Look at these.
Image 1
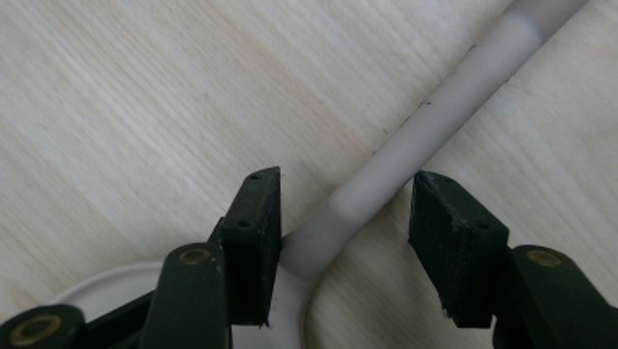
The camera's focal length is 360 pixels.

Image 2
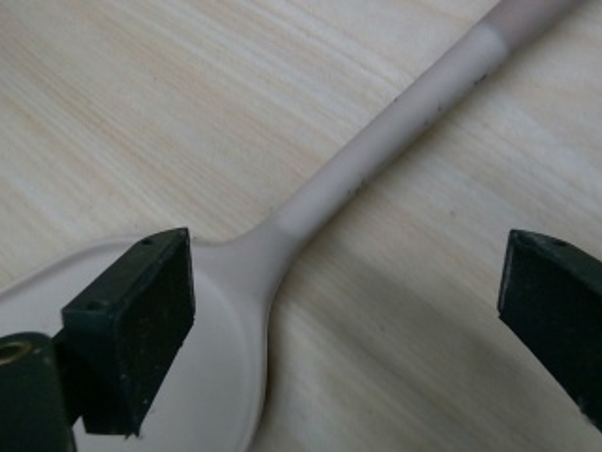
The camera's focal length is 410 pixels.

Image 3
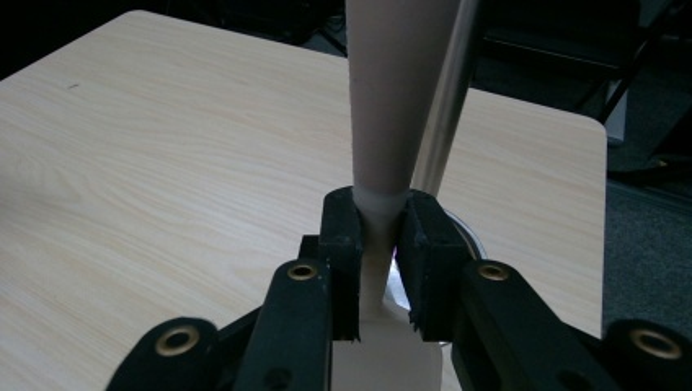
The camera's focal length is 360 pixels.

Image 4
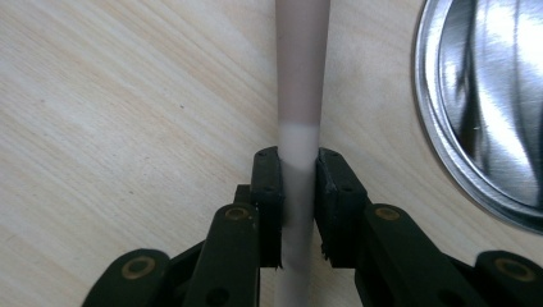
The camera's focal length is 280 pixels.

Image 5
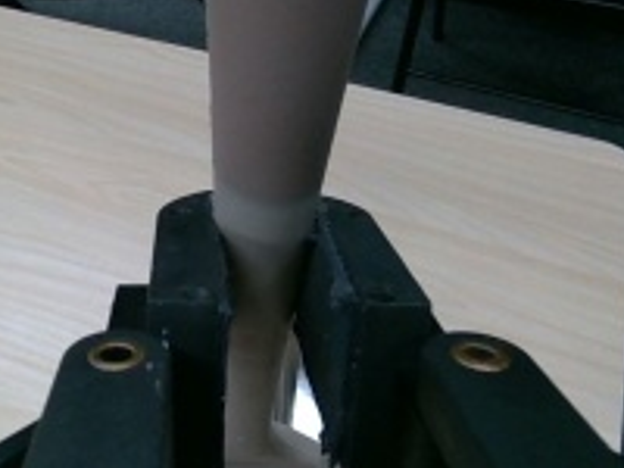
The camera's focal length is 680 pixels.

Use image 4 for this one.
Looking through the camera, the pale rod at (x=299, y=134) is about 81 mm away.
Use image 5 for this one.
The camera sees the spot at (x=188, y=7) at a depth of 1779 mm.
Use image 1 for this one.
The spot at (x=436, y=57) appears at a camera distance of 114 mm.
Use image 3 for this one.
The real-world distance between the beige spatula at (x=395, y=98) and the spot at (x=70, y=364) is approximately 345 mm.
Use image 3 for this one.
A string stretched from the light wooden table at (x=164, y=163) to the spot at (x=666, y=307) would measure 1260 mm.
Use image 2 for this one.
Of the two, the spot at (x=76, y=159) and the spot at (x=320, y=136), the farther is the spot at (x=76, y=159).
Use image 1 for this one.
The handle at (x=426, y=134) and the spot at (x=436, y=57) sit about 37 mm from each other.
